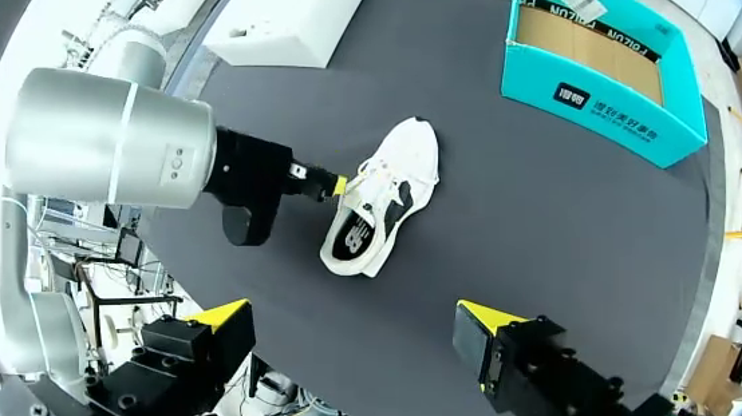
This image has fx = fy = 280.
> What does the shoe measure lengthwise (millimeters)?
approx. 281 mm
> Depth of the white box seen at 288,15 from the viewer (millimeters)?
approx. 506 mm
